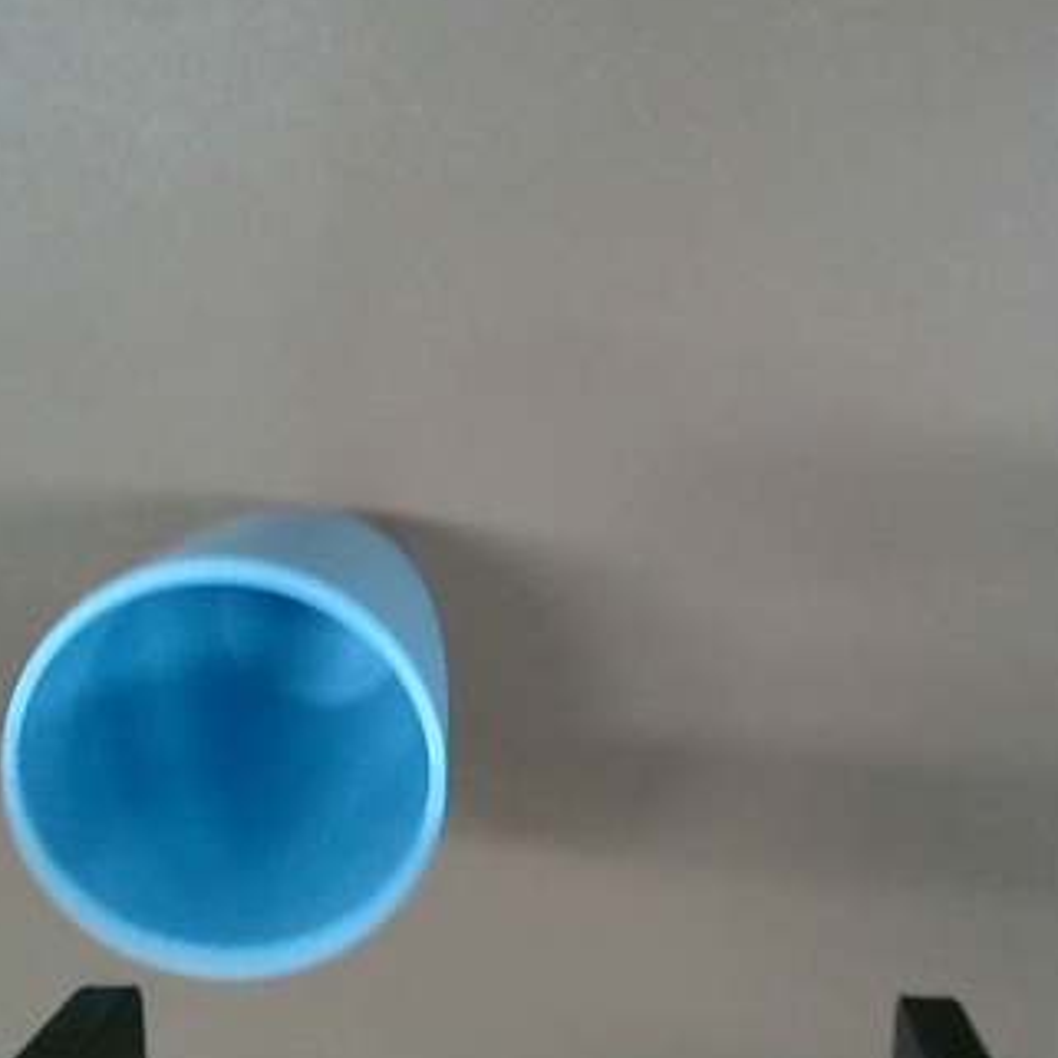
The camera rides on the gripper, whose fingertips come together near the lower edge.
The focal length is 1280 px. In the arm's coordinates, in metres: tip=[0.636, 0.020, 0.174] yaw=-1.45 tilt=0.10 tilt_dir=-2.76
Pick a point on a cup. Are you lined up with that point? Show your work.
Cup: at (229, 746)
Where the gripper would land: (548, 650)
Offset right in the picture ≈ -0.075 m
Offset up in the picture ≈ -0.014 m
Picture right, in the arm's axes = (cos(yaw), sin(yaw)) = (cos(-1.45), sin(-1.45)) = (0.121, -0.993)
Picture up, in the arm's axes = (-sin(yaw), cos(yaw)) = (0.993, 0.121)
Move = offset right × picture right + offset up × picture up = -0.075 × (0.121, -0.993) + (-0.014) × (0.993, 0.121) = (-0.023, 0.073) m
Goal = tip + move = (0.636, 0.020) + (-0.023, 0.073) = (0.613, 0.093) m
Distance to move = √((-0.023)² + 0.073²) = 0.077 m
Lined up (within 0.02 m)? 0.077 ≥ 0.02, so no
